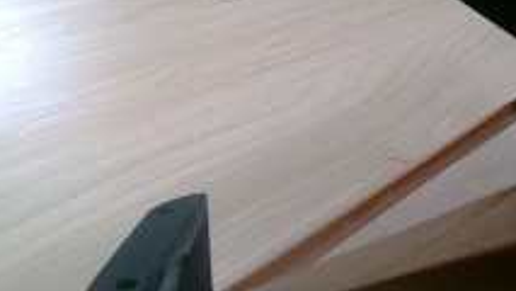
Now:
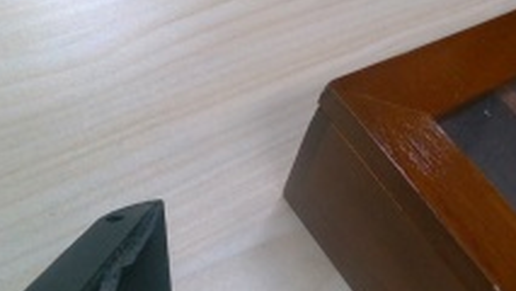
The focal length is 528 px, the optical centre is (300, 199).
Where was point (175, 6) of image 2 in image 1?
[30, 201]
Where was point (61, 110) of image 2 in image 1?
out of view
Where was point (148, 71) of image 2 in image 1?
out of view
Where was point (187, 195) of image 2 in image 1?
out of view
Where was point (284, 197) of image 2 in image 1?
out of view
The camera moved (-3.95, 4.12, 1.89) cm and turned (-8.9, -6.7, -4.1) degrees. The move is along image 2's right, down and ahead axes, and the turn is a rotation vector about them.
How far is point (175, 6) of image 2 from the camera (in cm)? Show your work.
Same point in image 1: (30, 201)
Lens distortion: small
Without the rotation = (30, 201) rotated by (8.9, 6.7, 4.1) degrees = (104, 104)
Parallax in y = 104 − 6 = 98 px
Pixels from centre = 104 − 199 = -95 px
Depth = (focal length × move down − pixels from centre × move ahead) / parallax = (528 × 4.12 − (-95) × 1.89) / 98 = (2175.36 − (-179.55)) / 98 = 2354.91 / 98 = 24.0 cm
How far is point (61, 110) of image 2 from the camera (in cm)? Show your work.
Same point in image 1: out of view, so can't triangulate
Depth by eye ≈ 19.5 cm
